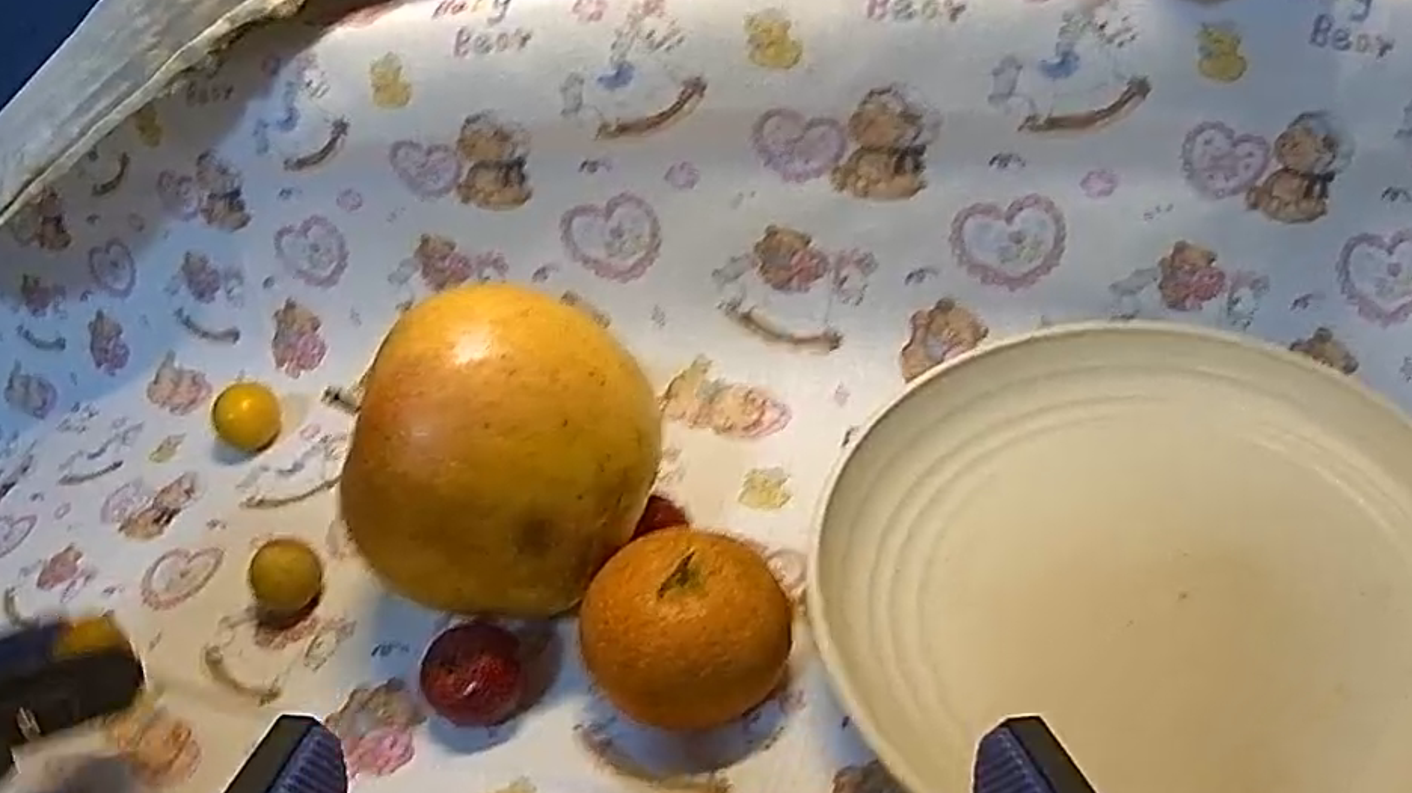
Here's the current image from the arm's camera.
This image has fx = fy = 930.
where is the plate @ column 1192, row 551 relative to the big yellow pear @ column 506, row 442 in camera left/right, up/down, forward/back terms?
A) 17.6 cm to the right / 2.7 cm down / 1.9 cm forward
B) 17.6 cm to the left / 2.7 cm up / 1.9 cm forward
C) 17.6 cm to the right / 2.7 cm up / 1.9 cm forward
D) 17.6 cm to the left / 2.7 cm down / 1.9 cm forward
A
if the fingers only open to 11 cm, is the big yellow pear narrow enough for them?
A) No
B) Yes
B
